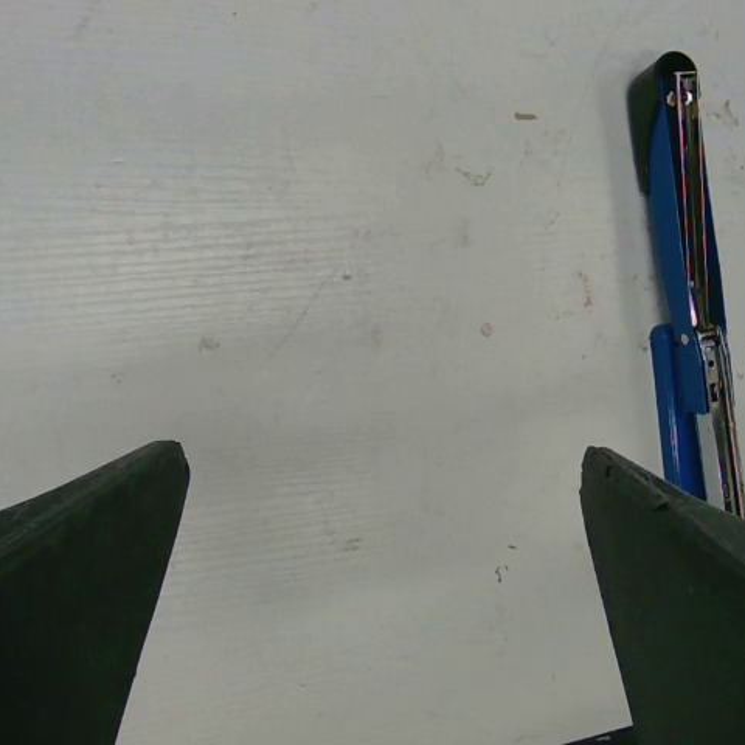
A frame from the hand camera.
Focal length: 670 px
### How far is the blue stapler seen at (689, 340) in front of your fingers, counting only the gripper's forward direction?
approx. 6.3 inches

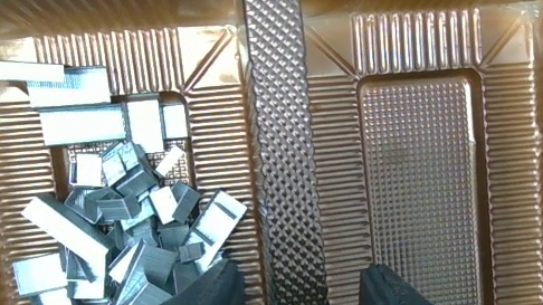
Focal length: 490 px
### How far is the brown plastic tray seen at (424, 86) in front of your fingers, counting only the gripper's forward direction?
approx. 2.9 inches

